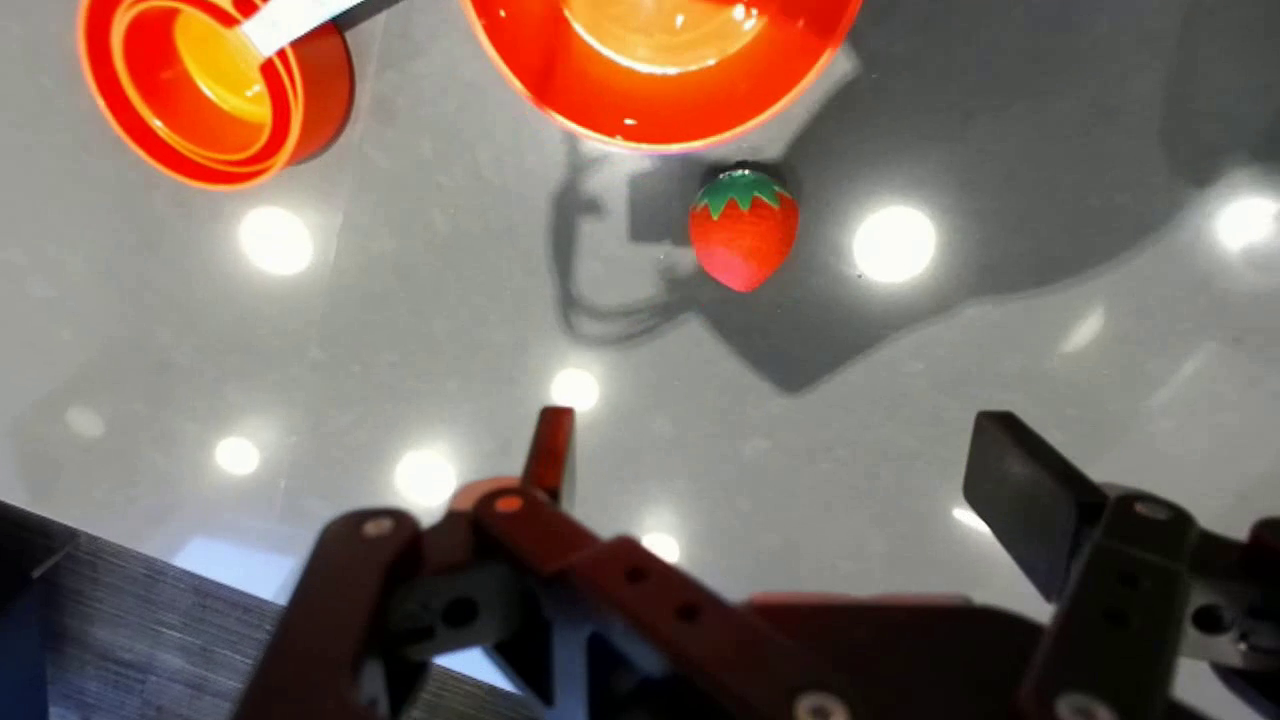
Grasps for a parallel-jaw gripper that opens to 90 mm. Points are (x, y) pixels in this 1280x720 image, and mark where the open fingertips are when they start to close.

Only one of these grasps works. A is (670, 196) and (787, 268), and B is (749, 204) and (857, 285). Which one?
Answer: A

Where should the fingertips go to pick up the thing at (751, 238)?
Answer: [[666, 217], [821, 215]]

